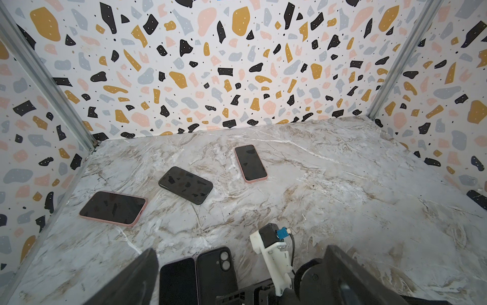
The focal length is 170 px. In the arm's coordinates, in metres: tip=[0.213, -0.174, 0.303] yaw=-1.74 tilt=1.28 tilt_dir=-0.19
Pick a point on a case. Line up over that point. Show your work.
Case: pixel (214, 272)
Going straight down, the gripper lands: below the image
Gap right in the image: about -0.033 m
Gap up in the image: about 0.075 m
Image right, in the arm's axes = (cos(yaw), sin(yaw)) = (cos(-1.74), sin(-1.74)) = (-0.168, -0.986)
Image up, in the arm's axes = (-sin(yaw), cos(yaw)) = (0.986, -0.168)
Move = gap right * image right + gap up * image up = -0.033 * (-0.168, -0.986) + 0.075 * (0.986, -0.168) = (0.079, 0.020) m
Goal = tip + move = (0.213, -0.174) + (0.079, 0.020) = (0.292, -0.154) m
Distance to move = sqrt(0.079^2 + 0.020^2) = 0.081 m
Lined up already (within 0.02 m)? 0.081 >= 0.02, so no
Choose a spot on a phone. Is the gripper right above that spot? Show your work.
Phone: pixel (178, 280)
Going straight down, the gripper lands: below the image
Gap right in the image: about -0.105 m
Gap up in the image: about 0.062 m
Image right, in the arm's axes = (cos(yaw), sin(yaw)) = (cos(-1.74), sin(-1.74)) = (-0.168, -0.986)
Image up, in the arm's axes = (-sin(yaw), cos(yaw)) = (0.986, -0.168)
Move = gap right * image right + gap up * image up = -0.105 * (-0.168, -0.986) + 0.062 * (0.986, -0.168) = (0.079, 0.093) m
Goal = tip + move = (0.213, -0.174) + (0.079, 0.093) = (0.292, -0.081) m
Distance to move = sqrt(0.079^2 + 0.093^2) = 0.122 m
Lined up (within 0.02 m)? 0.122 >= 0.02, so no
